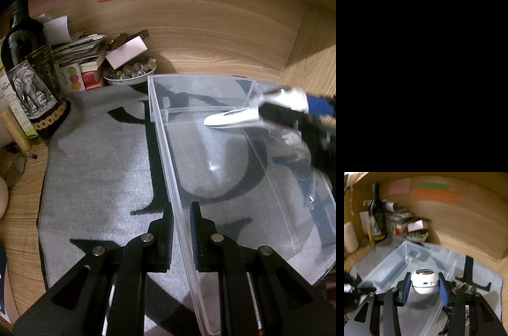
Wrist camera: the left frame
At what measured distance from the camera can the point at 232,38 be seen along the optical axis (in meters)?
0.265

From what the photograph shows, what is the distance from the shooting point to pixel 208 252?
0.068 m

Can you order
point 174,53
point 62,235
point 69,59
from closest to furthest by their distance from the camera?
point 62,235
point 69,59
point 174,53

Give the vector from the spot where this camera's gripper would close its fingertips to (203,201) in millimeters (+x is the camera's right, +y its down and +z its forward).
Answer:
(28, 3, 39)

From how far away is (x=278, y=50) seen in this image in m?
0.276

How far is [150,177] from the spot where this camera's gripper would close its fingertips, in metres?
0.065

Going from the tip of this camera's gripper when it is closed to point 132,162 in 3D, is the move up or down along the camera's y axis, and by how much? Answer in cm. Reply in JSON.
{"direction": "up", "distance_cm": 4.1}

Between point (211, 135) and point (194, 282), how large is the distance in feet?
0.629

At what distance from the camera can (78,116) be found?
0.219m

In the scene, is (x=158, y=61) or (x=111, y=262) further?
(x=158, y=61)

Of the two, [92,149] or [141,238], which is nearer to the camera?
[141,238]

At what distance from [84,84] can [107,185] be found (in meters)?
0.184

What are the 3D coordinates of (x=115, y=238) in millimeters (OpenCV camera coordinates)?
(-55, 71, 144)

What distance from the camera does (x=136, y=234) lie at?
14.8 centimetres

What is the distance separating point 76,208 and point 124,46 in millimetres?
261

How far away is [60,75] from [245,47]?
16.53 inches

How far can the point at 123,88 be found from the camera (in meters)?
0.243

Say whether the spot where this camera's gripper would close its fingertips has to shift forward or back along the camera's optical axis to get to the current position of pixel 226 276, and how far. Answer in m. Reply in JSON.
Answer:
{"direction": "back", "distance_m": 0.081}

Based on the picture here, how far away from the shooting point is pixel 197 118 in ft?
0.765

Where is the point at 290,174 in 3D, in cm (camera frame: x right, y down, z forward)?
(18.0, 1.1, 18.3)

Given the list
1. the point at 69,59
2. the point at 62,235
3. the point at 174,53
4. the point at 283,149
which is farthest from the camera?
the point at 174,53

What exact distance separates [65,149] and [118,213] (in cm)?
12.9

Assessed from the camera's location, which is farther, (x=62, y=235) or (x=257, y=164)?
(x=257, y=164)

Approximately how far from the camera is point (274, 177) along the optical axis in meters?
0.185

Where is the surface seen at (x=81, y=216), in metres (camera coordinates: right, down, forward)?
(-0.097, 0.054, 0.154)

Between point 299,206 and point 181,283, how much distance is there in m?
0.185

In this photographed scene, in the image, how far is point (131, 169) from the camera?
18.7cm
